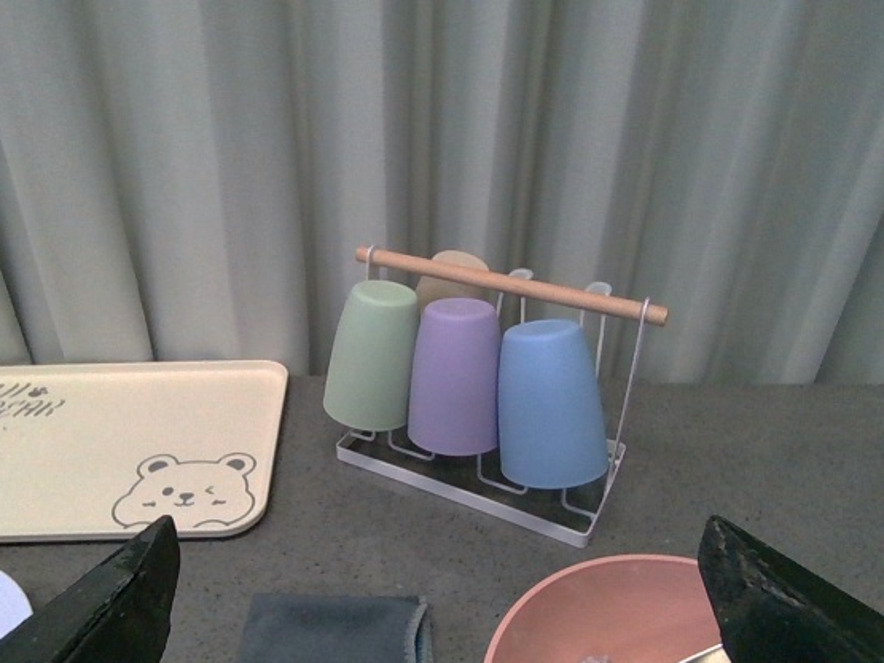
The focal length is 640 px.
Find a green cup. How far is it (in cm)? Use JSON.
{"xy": [376, 335], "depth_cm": 48.5}
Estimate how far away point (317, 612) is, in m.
0.416
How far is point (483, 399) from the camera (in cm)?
46.4
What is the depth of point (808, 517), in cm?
51.0
